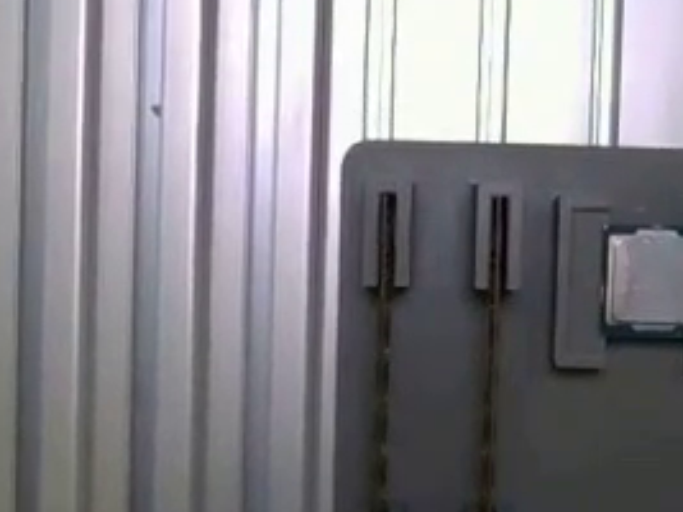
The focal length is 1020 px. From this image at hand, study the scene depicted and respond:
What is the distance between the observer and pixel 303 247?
1.156ft

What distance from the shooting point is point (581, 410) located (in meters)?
0.34

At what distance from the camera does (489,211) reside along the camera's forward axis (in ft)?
1.09

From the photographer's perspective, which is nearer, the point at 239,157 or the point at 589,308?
the point at 589,308

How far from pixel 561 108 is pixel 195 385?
159 millimetres

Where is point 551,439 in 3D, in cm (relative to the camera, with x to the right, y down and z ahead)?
(7.2, 6.3, 34.0)

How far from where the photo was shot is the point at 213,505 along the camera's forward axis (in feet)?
1.16

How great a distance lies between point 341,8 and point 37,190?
0.401 ft

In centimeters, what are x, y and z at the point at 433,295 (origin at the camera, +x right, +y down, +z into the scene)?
(3.2, 1.4, 34.2)

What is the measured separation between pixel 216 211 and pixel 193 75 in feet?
0.15

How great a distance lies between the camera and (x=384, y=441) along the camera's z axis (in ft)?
1.12

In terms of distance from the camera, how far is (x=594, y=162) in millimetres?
340

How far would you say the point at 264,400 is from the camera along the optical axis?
0.35m

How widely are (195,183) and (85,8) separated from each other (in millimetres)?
71

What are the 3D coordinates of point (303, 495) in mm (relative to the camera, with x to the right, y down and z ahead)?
(-13, 83, 351)

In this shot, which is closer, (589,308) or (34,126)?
(589,308)

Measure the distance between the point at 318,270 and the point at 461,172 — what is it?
0.195 feet

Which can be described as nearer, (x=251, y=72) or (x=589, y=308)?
(x=589, y=308)

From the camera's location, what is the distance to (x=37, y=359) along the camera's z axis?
0.36m

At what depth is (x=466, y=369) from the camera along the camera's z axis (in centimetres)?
34.2

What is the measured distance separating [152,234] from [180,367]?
47 mm
